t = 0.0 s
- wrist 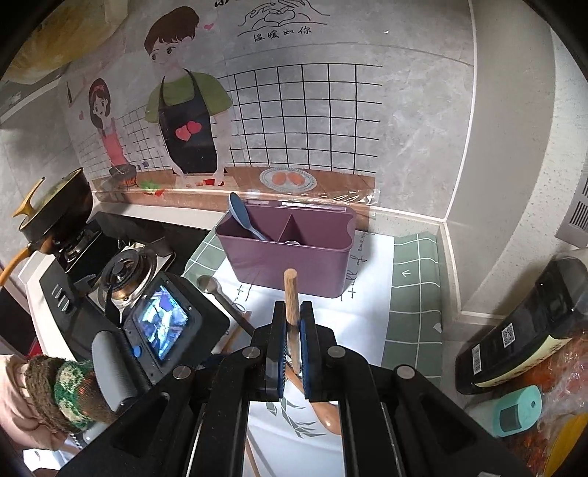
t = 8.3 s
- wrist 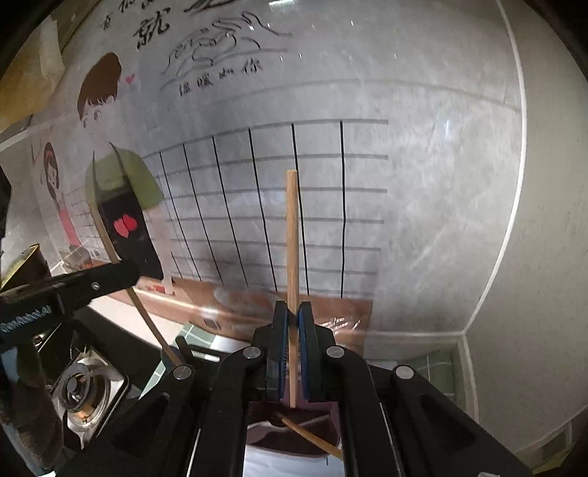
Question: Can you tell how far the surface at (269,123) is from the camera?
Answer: The distance from the camera to the surface at (269,123) is 17.5 centimeters.

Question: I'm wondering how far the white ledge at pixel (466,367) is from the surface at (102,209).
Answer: A straight line from the surface at (102,209) to the white ledge at pixel (466,367) would be 63.5 centimeters long.

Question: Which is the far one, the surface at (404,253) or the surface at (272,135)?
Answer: Between the surface at (404,253) and the surface at (272,135), the more distant from the lens is the surface at (404,253).

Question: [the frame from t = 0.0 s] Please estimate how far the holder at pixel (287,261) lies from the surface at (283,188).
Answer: Straight-line distance, the holder at pixel (287,261) to the surface at (283,188): 19.8 centimeters.

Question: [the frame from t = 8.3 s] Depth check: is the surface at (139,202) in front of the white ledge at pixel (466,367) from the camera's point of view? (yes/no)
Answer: no

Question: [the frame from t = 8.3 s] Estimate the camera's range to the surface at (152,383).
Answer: The surface at (152,383) appears at a camera distance of 26.0 centimeters.

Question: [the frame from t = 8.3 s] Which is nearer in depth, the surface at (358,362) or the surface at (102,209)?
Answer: Checking the surface at (358,362) against the surface at (102,209), the one with less depth is the surface at (358,362).

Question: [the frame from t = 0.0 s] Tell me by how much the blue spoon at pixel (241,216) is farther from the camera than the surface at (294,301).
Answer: Subtracting the depth of the surface at (294,301) from that of the blue spoon at pixel (241,216) gives 22.3 centimeters.

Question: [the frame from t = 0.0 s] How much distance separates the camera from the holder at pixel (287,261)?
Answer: The photo places the holder at pixel (287,261) at a depth of 30.1 centimeters.

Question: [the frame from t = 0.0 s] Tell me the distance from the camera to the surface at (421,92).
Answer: The z-distance from the camera to the surface at (421,92) is 22.9 centimeters.

